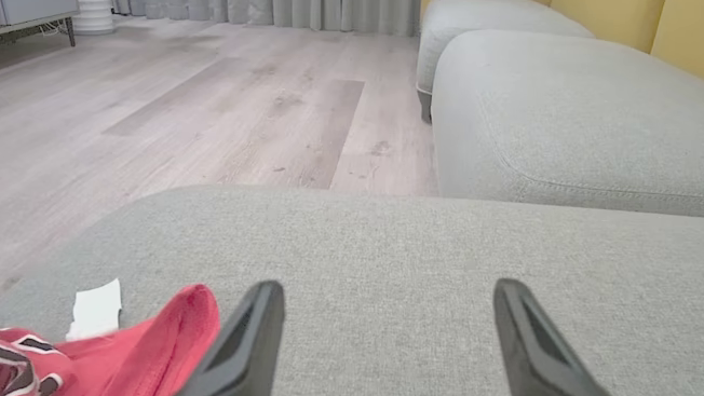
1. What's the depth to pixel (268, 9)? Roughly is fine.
375 cm
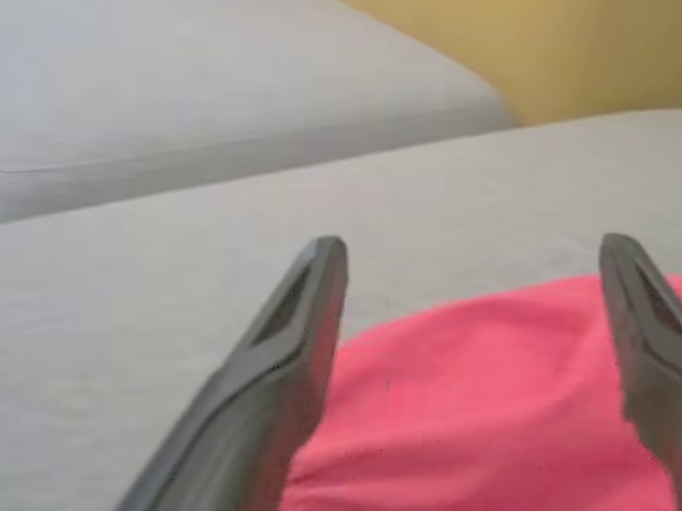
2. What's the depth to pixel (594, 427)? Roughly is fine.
17 cm
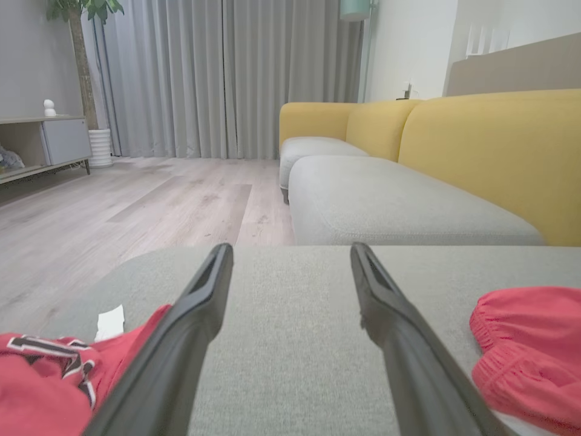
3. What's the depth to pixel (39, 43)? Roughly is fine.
243 cm
